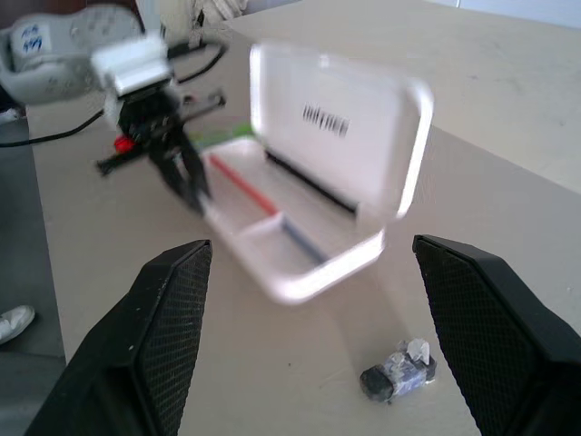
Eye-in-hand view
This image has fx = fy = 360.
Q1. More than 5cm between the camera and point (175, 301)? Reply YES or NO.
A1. YES.

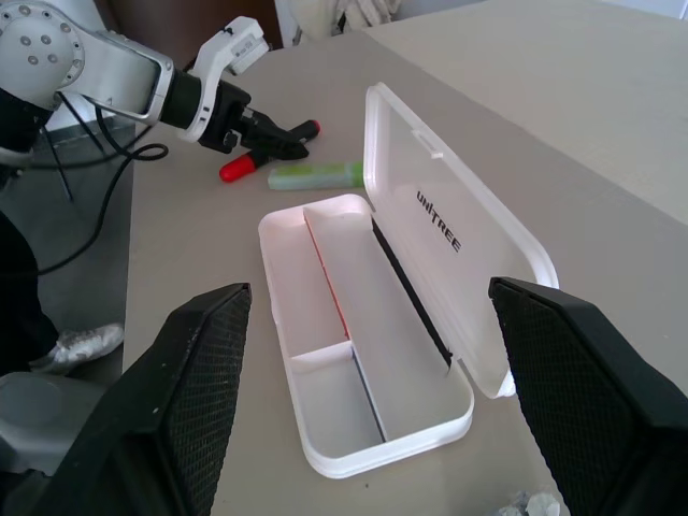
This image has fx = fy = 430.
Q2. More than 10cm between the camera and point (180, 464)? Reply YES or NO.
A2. NO.

